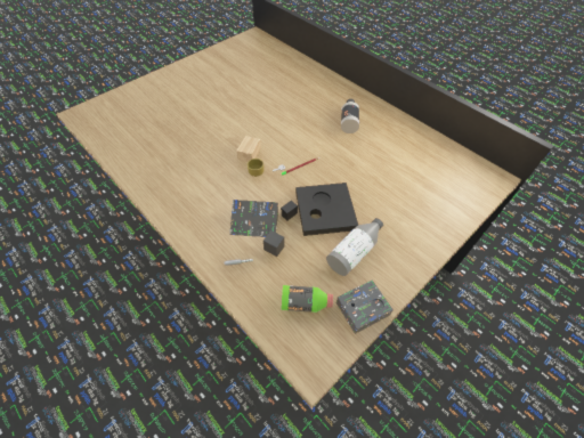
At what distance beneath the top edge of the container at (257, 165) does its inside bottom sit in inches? 1 in
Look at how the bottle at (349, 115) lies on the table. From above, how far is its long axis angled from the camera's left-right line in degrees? 84 deg
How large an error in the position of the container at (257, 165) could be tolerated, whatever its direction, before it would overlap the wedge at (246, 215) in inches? 5 in
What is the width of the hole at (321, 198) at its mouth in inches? 2 in
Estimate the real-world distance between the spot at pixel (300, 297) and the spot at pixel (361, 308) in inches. 5 in
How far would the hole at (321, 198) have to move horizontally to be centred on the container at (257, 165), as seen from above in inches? 9 in
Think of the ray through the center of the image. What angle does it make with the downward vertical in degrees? 36 deg
